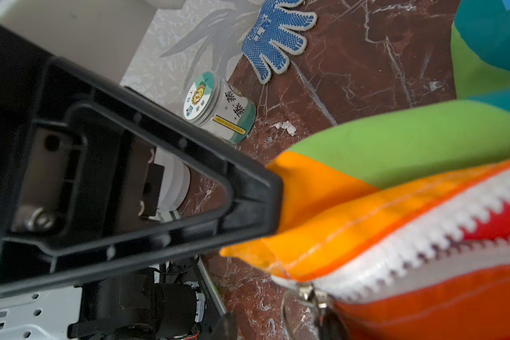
### Check whether the white zipper teeth near (427,236) sits less than 100 millimetres away from the jaw tips. (Y/N)
Y

### How far to the side of the end effector does the metal zipper slider near (316,299) lie? (Unit: mm) No need to be exact. Say it as you would aloud.
Right: thirteen millimetres

### The metal zipper slider near (316,299): does the gripper go up or down in its camera picture to point straight at it?
Up

### how far away is the metal zipper slider near (316,299) from the camera in this shot
(Unit: mm) No need to be exact. Say it as you would aloud.
Eighty-one millimetres

